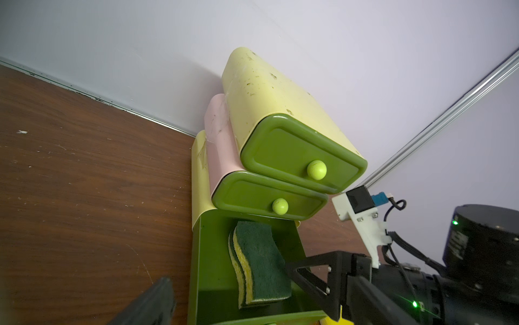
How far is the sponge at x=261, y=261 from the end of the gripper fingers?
0.193 m
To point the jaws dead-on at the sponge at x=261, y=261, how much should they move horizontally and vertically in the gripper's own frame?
right 0.003 m, then down 0.147 m
